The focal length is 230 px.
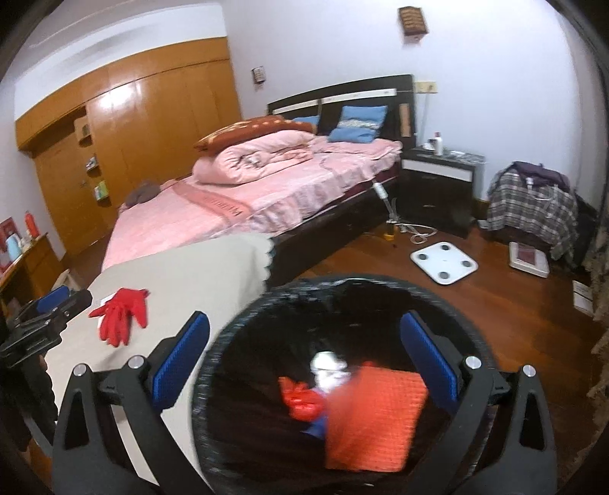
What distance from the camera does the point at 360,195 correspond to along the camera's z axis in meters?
1.321

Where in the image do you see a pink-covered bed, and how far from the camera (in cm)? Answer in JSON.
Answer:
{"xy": [235, 206], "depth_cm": 96.7}

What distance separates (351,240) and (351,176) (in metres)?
0.388

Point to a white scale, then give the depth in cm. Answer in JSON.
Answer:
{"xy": [443, 262], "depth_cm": 104.8}

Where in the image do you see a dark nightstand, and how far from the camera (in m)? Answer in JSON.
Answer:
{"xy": [438, 183], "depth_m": 1.173}

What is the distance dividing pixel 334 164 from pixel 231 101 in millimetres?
2794

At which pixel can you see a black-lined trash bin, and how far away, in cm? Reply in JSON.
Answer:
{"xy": [342, 282], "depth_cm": 32.2}

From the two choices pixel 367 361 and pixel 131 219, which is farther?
pixel 131 219

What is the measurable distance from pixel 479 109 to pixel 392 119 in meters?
0.681

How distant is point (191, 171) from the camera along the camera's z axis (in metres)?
3.017

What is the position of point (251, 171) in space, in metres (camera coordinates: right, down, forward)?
(-0.300, -0.434, 1.220)

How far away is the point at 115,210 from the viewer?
8.240ft

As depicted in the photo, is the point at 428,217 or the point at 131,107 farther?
the point at 131,107

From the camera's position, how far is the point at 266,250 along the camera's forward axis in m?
0.527

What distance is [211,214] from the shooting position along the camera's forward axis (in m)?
0.942

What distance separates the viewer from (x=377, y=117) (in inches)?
57.62

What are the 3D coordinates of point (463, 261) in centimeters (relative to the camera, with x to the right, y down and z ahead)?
(83.1, 6.0, 102.0)

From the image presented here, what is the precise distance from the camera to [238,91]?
2.918 m

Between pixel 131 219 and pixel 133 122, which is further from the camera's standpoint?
pixel 133 122

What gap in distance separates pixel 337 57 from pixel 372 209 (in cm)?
148.2

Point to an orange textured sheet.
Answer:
[377,414]

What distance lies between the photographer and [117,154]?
2.176m

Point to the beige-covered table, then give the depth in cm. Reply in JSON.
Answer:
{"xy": [197, 267], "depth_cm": 47.4}
